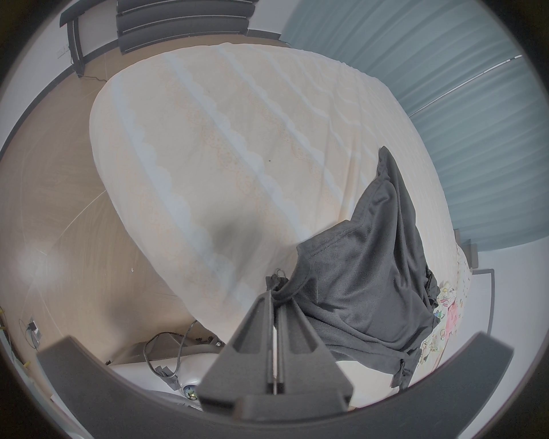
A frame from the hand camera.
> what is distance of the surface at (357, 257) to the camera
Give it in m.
0.151
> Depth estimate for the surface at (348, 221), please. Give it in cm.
15.9
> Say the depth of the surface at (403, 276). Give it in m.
0.181
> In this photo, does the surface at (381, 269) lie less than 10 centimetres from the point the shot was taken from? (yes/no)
No.
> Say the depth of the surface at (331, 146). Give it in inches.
7.2
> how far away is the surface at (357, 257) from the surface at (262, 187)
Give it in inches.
5.1
